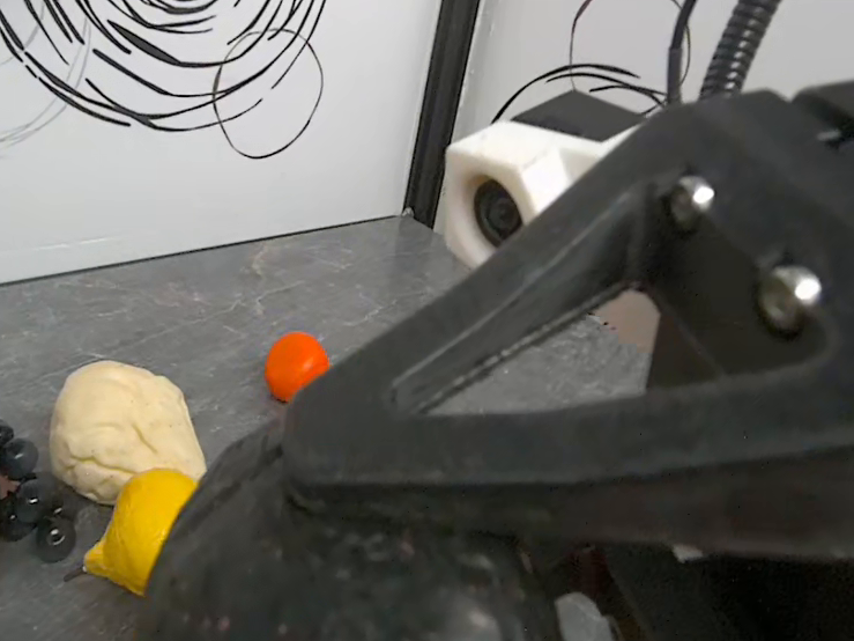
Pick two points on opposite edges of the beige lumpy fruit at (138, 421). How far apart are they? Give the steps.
Real span ≈ 6.8 cm
Opposite edges: (50, 447), (187, 408)
Span in the image = √((187 − 50)² + (447 − 408)²) = 142 px
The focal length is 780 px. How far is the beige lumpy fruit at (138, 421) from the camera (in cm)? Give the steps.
Distance from the camera = focal length × real span ÷ span in the image = 780 × 6.8 ÷ 142 = 37.4 cm
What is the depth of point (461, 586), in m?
0.087
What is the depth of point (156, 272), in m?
0.647
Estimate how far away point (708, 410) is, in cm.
8.5
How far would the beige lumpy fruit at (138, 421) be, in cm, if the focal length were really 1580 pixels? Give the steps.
Distance from the camera = focal length × real span ÷ span in the image = 1580 × 6.8 ÷ 142 = 75.7 cm
